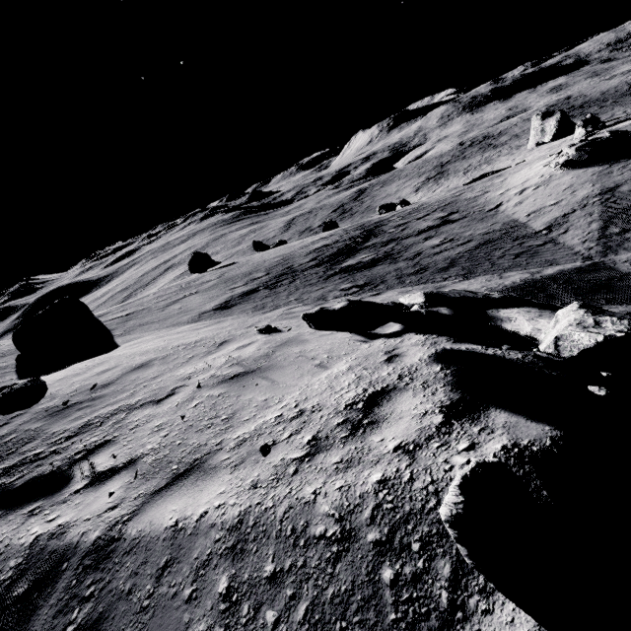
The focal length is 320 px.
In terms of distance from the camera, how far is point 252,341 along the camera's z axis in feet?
26.1

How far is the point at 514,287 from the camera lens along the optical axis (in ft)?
29.8

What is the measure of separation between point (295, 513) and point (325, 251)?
18876 mm

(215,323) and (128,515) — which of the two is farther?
(215,323)

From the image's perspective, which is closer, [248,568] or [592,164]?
[248,568]

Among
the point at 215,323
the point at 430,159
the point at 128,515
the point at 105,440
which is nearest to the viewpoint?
the point at 128,515

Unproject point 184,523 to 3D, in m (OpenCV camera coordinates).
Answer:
(-1.06, 1.69, 2.57)

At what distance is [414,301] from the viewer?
5574 mm

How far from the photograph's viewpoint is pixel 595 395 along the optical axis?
9.02 feet

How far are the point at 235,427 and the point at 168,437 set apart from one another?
0.93m

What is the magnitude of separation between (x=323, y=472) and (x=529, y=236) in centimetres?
1513

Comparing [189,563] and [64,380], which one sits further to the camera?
[64,380]

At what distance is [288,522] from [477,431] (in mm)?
1527

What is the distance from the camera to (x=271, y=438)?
3.52m

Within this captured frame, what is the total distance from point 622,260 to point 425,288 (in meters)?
6.20

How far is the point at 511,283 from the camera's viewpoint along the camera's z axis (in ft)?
30.8

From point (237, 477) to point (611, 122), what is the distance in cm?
5801

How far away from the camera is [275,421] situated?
13.1ft

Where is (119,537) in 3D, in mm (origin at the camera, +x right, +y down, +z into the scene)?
(-1690, 1920, 2725)

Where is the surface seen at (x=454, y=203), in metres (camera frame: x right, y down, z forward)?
(9.69, -7.83, 22.06)

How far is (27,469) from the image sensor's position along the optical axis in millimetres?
4570

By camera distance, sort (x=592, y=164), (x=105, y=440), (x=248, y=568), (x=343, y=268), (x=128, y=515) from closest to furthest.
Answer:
(x=248, y=568) → (x=128, y=515) → (x=105, y=440) → (x=343, y=268) → (x=592, y=164)

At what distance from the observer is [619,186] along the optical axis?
1427 cm
